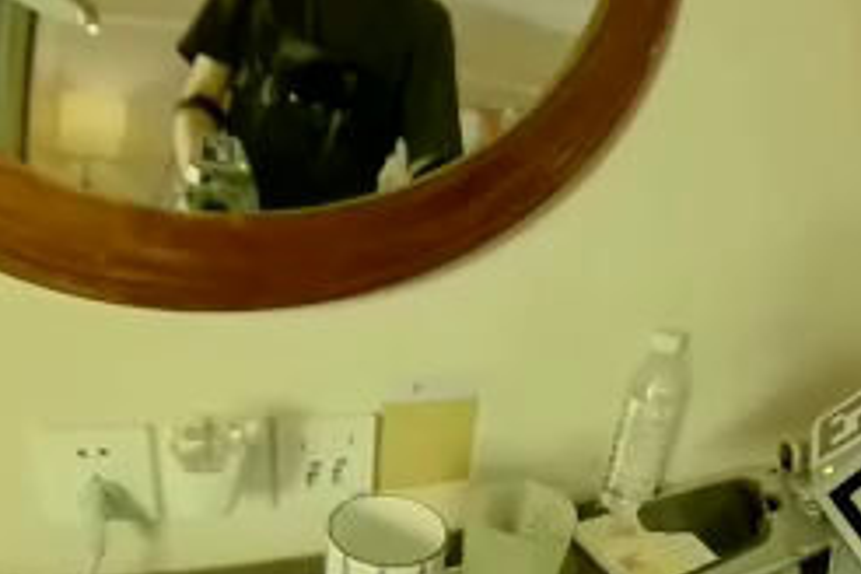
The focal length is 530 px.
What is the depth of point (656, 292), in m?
0.58
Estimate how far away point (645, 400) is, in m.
0.58
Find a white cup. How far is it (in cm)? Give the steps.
Pixel: (386, 544)
Edges: (327, 563), (442, 563)
Span in pixels = 442 − 327 = 115 px
True span ≈ 6.9 cm
Distance = focal length × true span ÷ span in pixels = 530 × 6.9 ÷ 115 = 31.8 cm
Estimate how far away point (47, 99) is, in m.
0.28
